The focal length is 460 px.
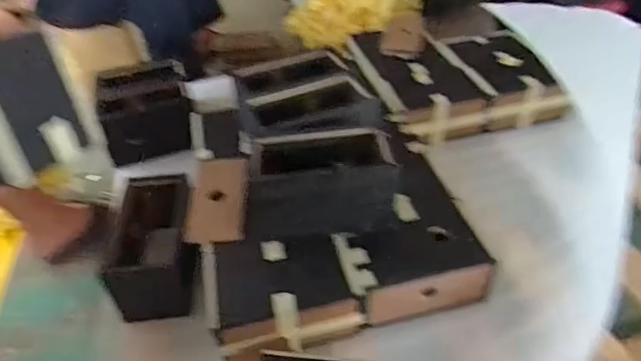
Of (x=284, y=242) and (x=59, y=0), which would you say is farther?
(x=59, y=0)

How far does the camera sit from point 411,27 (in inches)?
46.54

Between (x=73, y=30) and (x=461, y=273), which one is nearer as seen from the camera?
(x=461, y=273)

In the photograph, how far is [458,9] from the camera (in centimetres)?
161.4

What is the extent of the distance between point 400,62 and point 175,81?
55.9 cm

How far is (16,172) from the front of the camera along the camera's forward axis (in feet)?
1.457

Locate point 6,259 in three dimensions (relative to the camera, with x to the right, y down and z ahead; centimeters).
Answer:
(-69.0, 17.3, 100.4)

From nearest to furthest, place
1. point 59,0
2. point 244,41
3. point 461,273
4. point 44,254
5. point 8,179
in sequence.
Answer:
point 8,179
point 461,273
point 44,254
point 59,0
point 244,41

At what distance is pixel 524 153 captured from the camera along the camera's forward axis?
101.5 cm

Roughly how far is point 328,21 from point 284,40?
162 millimetres

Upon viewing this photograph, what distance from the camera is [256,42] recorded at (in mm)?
1589

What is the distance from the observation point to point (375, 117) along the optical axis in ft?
2.624

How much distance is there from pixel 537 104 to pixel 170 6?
114.1 centimetres

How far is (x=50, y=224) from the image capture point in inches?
37.51

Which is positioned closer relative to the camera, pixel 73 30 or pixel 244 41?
pixel 73 30

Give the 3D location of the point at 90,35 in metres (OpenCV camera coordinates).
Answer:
(-0.718, -0.451, 1.425)

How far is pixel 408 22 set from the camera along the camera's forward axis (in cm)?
119.0

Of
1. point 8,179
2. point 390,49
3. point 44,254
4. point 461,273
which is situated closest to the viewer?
point 8,179

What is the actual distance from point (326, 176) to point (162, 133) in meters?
0.547

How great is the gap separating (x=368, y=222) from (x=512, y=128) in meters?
0.567

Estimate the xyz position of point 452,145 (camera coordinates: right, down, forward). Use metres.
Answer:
(0.320, -0.085, 1.110)

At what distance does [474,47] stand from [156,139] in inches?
32.62

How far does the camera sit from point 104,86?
107.4 cm
